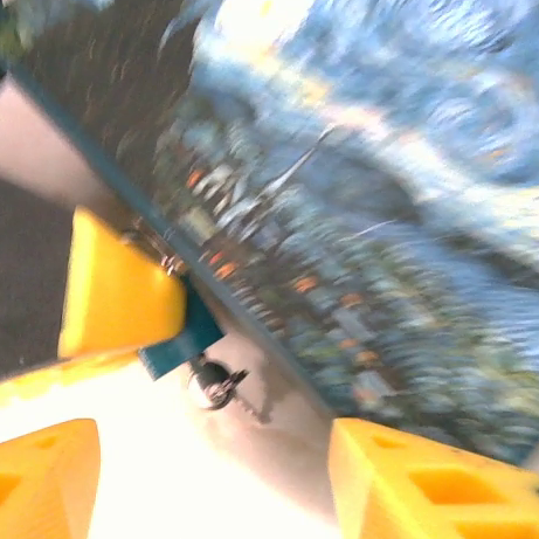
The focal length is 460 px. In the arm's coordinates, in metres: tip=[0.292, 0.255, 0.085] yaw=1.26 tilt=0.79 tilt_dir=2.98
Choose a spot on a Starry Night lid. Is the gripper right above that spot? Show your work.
Starry Night lid: at (361, 151)
Spot straight below the gripper: (245, 433)
Error right in the image ≈ 0.035 m
Error up in the image ≈ 0.063 m
Image right, in the arm's axes = (cos(yaw), sin(yaw)) = (cos(1.26), sin(1.26)) = (0.306, 0.952)
Image up, in the arm's axes = (-sin(yaw), cos(yaw)) = (-0.952, 0.306)
Move = error right × image right + error up × image up = 0.035 × (0.306, 0.952) + 0.063 × (-0.952, 0.306) = (-0.049, 0.053) m
New position = tip + move = (0.292, 0.255) + (-0.049, 0.053) = (0.243, 0.308) m
Length of the move = √((-0.049)² + 0.053²) = 0.072 m
Lined up (within 0.02 m)? 0.072 ≥ 0.02, so no
